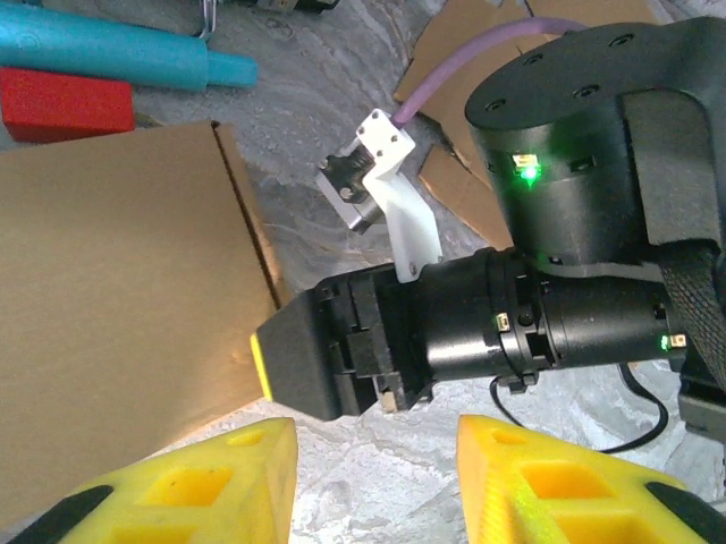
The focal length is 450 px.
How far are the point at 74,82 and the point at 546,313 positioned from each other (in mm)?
267

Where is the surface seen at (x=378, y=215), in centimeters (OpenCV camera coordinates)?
(0.5, -2.8, 21.6)

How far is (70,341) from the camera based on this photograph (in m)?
0.21

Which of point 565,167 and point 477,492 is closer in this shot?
point 477,492

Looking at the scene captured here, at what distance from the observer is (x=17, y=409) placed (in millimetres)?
200

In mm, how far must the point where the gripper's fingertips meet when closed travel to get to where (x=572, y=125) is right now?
92

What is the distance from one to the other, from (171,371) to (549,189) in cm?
20.1

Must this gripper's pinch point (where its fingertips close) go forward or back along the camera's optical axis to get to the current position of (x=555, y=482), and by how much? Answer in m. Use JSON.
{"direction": "back", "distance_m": 0.022}

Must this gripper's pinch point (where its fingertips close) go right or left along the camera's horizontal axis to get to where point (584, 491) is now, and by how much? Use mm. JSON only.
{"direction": "right", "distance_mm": 32}

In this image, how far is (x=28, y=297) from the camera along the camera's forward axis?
20.4cm

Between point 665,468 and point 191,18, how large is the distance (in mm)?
685

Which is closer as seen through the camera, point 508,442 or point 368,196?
point 508,442

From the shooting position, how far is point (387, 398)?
0.19 metres

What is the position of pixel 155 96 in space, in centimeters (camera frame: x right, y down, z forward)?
(-13.9, -11.5, 28.8)

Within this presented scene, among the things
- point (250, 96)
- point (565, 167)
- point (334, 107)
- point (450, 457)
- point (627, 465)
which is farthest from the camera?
point (450, 457)

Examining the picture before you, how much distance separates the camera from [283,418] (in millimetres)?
87

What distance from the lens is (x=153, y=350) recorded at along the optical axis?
0.23m

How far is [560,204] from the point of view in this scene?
130 millimetres

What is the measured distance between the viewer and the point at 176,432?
22.9 cm

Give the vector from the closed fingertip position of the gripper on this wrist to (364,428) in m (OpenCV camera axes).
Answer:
(-0.004, 0.086, 0.251)

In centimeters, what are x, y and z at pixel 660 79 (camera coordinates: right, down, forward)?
(7.0, -4.6, 10.5)

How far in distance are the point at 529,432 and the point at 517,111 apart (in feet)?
0.29

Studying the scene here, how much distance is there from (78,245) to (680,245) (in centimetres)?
24.7

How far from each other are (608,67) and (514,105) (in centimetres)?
2.6

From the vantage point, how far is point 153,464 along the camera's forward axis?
0.07m

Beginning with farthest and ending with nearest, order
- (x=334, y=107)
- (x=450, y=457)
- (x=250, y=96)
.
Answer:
(x=450, y=457) → (x=334, y=107) → (x=250, y=96)

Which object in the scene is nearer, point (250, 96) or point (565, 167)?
point (565, 167)
